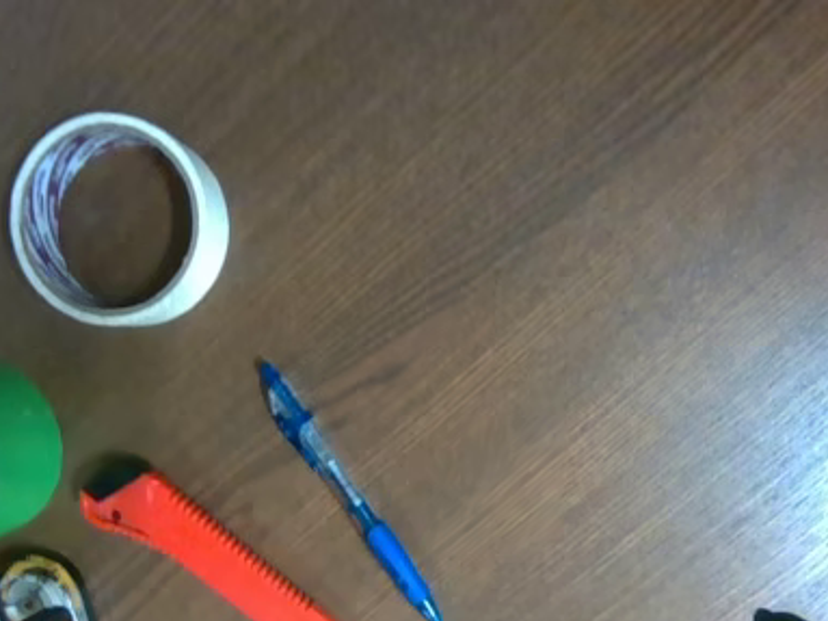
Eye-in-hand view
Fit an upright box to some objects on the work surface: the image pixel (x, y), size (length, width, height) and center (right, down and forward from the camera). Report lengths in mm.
1. white tape roll: [42, 180], [94, 88, 25], [-127, -39, 320] mm

